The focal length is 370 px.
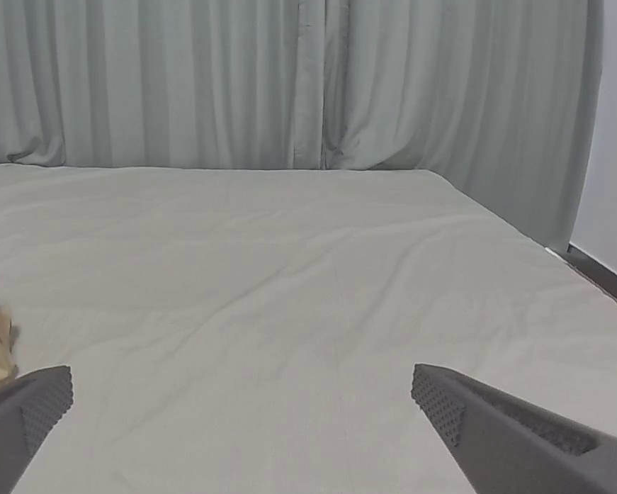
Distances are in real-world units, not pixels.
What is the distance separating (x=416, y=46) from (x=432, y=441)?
1.317m

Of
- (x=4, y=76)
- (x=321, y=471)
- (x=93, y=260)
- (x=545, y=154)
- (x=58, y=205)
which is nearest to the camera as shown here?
(x=321, y=471)

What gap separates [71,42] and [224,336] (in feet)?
4.419

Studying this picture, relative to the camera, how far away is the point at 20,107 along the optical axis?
115.8 cm

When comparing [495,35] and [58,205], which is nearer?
[58,205]

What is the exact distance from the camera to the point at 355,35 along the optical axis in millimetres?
1249

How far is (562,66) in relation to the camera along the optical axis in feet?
4.311

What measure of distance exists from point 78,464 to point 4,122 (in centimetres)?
151.3

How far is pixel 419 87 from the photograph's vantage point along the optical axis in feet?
4.357

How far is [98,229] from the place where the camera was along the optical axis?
2.703 feet

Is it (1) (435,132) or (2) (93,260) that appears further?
(1) (435,132)

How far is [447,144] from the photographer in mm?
1472

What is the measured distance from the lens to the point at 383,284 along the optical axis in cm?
71.0

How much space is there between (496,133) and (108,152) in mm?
1626

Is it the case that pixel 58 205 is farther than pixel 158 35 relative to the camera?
No

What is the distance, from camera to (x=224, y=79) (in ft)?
4.184

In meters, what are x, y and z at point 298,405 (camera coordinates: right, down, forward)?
(-0.008, 0.193, 0.441)

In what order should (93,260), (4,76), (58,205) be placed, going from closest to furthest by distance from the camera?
(93,260) < (58,205) < (4,76)

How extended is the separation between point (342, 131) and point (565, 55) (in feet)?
3.394

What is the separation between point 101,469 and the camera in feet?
1.062

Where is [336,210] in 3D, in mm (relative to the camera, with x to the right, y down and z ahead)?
(82, -104, 1062)

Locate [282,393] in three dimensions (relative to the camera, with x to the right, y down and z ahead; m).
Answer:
(-0.029, 0.183, 0.456)

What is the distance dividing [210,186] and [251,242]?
452mm
